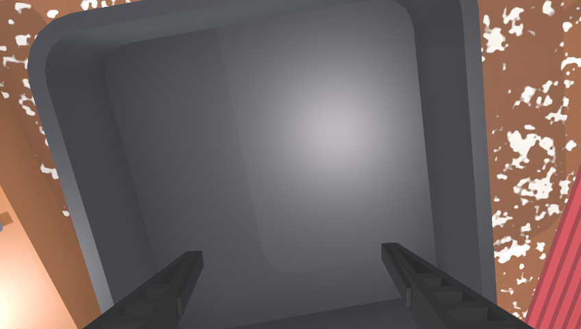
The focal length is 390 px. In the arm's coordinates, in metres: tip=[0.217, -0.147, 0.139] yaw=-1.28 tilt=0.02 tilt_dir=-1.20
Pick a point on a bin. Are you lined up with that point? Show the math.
Bin: pixel (271, 151)
Where the gripper would land: (285, 177)
Offset right in the picture ≈ -0.008 m
Offset up in the picture ≈ 0.018 m
Picture right, in the arm's axes = (cos(yaw), sin(yaw)) = (cos(-1.28), sin(-1.28)) = (0.287, -0.958)
Picture up, in the arm's axes = (-sin(yaw), cos(yaw)) = (0.958, 0.287)
Move = offset right * picture right + offset up * picture up = -0.008 * (0.287, -0.958) + 0.018 * (0.958, 0.287) = (0.015, 0.013) m
Target = tip + move = (0.217, -0.147) + (0.015, 0.013) = (0.232, -0.134) m
Distance to move = sqrt(0.015^2 + 0.013^2) = 0.01985 m
Lined up (within 0.02 m)? 0.01985 < 0.02, so yes
